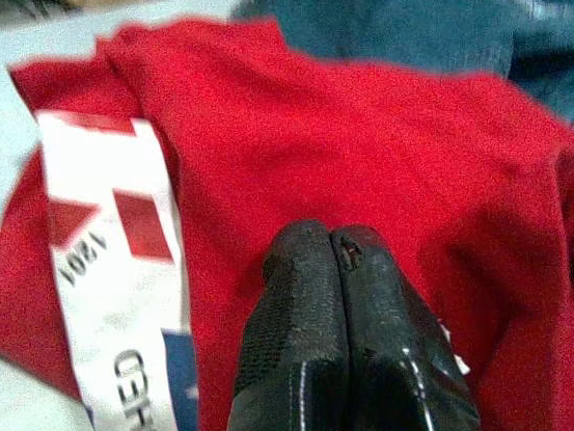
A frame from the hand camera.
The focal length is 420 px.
[request] distance from camera to the spot at <303, 317>? Roughly is fine. Tell me briefly.
[reply] Depth: 6 cm.
[request] When you look at this photo, can you tell me which of the two, the spot at <269, 74> or the spot at <364, 9>, is positioned farther away from the camera that took it? Tell me briefly.
[reply] The farther one is the spot at <364, 9>.
[request] Tell me the distance between the spot at <451, 181> and the spot at <364, 9>. Roughly is fine. Tell me briefly.
[reply] Close to 24 cm.
[request] What's the range from the camera to the spot at <73, 234>? Roughly is fine. Tell me briefly.
[reply] It's roughly 13 cm from the lens.
